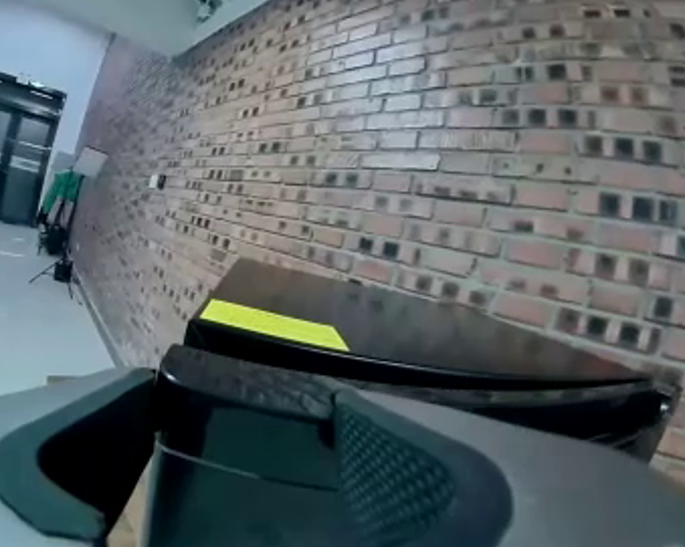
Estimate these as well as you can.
lens-to-spot at column 45, row 19 distance: 2.12 meters
depth to the spot at column 289, row 73: 1.07 meters
the spot at column 174, row 99 depth estimate: 1.68 meters
range to the spot at column 95, row 219: 2.58 meters
farthest of the spot at column 199, row 243 and the spot at column 148, row 384: the spot at column 199, row 243
distance between the spot at column 148, row 384 and the spot at column 213, row 27: 2.25 meters
